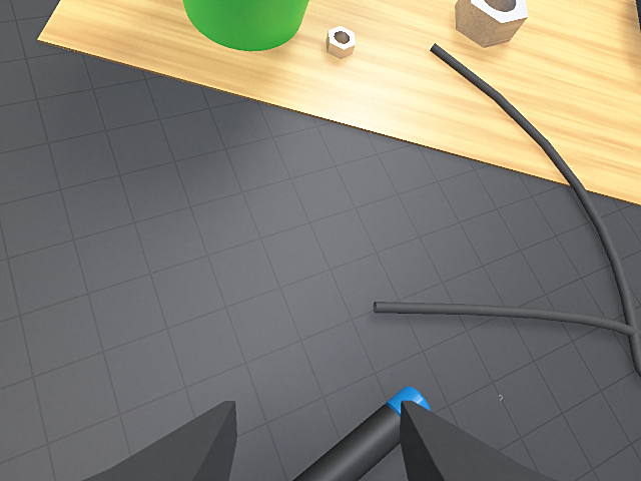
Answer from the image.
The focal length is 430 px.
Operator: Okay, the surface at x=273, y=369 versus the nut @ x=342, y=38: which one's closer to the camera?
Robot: surface at x=273, y=369
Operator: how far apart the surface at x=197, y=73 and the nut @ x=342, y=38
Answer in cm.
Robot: 7.4
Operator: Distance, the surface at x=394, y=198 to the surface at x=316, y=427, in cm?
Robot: 10.0
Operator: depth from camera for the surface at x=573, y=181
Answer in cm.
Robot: 20.7
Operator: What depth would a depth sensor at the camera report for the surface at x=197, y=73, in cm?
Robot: 19.2
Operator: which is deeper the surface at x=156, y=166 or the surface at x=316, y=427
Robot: surface at x=156, y=166
